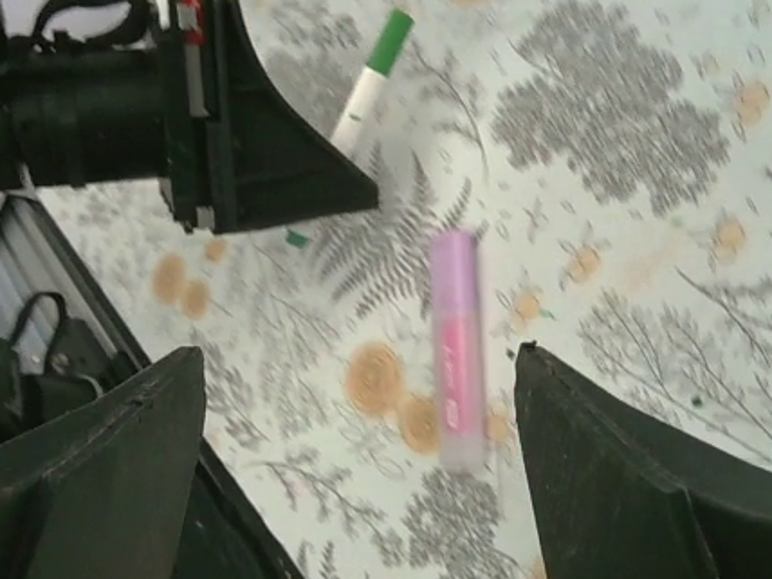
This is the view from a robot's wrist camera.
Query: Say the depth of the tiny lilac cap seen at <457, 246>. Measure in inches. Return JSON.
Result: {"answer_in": 13.9}
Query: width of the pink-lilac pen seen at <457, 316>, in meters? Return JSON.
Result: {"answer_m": 0.023}
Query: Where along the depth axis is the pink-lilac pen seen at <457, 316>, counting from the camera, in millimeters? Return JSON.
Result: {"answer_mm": 346}
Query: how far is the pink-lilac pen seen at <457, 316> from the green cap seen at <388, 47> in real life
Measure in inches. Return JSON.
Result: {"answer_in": 5.2}
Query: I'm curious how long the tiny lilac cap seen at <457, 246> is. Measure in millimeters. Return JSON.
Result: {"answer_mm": 41}
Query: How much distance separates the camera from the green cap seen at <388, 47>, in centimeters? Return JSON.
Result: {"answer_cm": 32.7}
